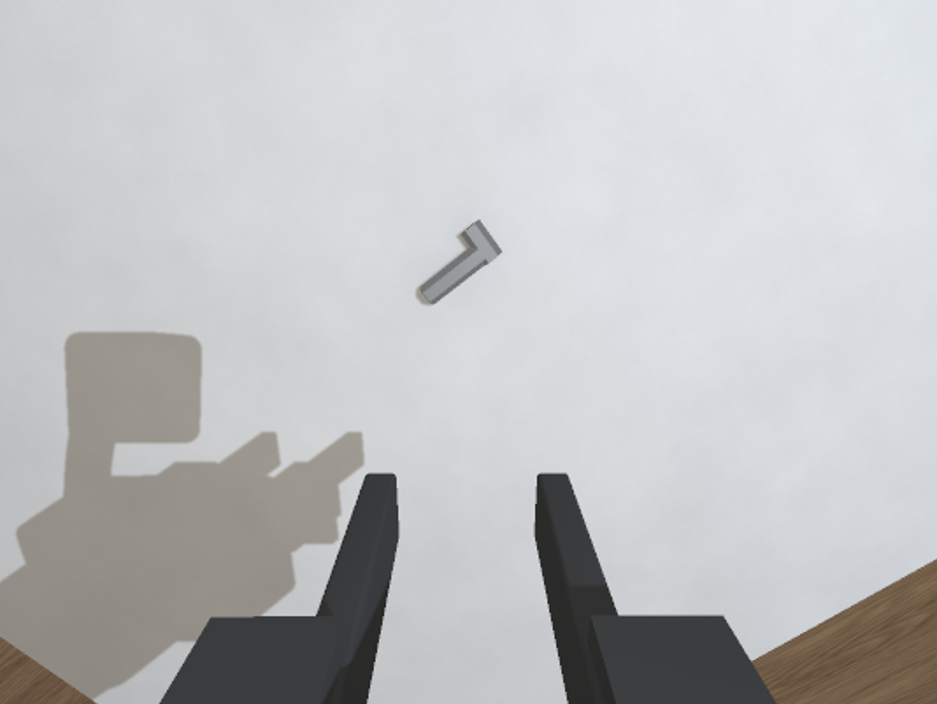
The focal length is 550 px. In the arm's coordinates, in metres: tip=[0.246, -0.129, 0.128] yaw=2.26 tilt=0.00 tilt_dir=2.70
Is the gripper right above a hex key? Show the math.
Hex key: at (462, 264)
Going straight down, the gripper lands at: (465, 335)
Error right in the picture ≈ -0.002 m
Error up in the picture ≈ 0.033 m
Picture right, in the arm's axes = (cos(yaw), sin(yaw)) = (cos(2.26), sin(2.26)) = (-0.636, 0.772)
Picture up, in the arm's axes = (-sin(yaw), cos(yaw)) = (-0.772, -0.636)
Move = error right · picture right + error up · picture up = -0.002 · (-0.636, 0.772) + 0.033 · (-0.772, -0.636) = (-0.024, -0.023) m
Goal = tip + move = (0.246, -0.129) + (-0.024, -0.023) = (0.222, -0.152) m
Distance to move = √((-0.024)² + (-0.023)²) = 0.033 m
Lined up (within 0.02 m)? 0.033 ≥ 0.02, so no
